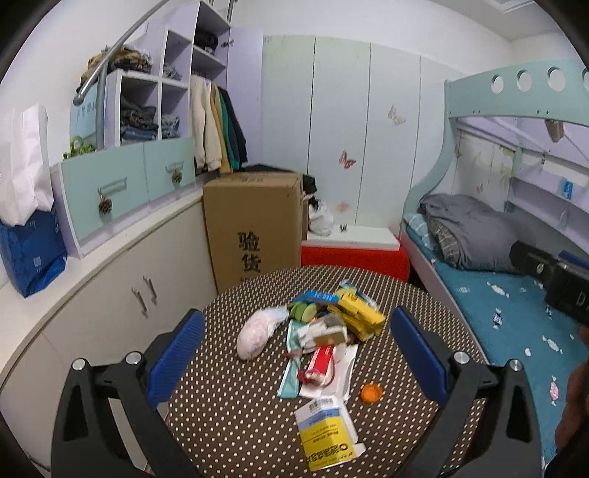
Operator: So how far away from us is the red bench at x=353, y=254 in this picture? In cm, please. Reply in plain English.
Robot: The photo places the red bench at x=353, y=254 at a depth of 143.9 centimetres.
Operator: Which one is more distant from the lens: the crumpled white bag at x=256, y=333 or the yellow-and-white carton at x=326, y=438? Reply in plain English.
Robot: Of the crumpled white bag at x=256, y=333 and the yellow-and-white carton at x=326, y=438, the one farther from the camera is the crumpled white bag.
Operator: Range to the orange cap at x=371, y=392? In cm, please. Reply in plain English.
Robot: The orange cap at x=371, y=392 sits 27.1 centimetres from the camera.
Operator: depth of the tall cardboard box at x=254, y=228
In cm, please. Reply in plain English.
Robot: From the look of it, the tall cardboard box at x=254, y=228 is 103.1 centimetres from the camera.
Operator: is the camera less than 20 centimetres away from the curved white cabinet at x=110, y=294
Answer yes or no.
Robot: No.
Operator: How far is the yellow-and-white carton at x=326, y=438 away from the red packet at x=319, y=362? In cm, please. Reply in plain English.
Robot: The 3D distance between the yellow-and-white carton at x=326, y=438 and the red packet at x=319, y=362 comes to 14.0 centimetres.
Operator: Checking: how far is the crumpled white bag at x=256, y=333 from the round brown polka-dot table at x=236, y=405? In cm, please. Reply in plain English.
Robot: Going straight from the crumpled white bag at x=256, y=333 to the round brown polka-dot table at x=236, y=405 covers 11.7 centimetres.
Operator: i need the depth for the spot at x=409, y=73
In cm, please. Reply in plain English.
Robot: The z-distance from the camera to the spot at x=409, y=73 is 114.7 centimetres.
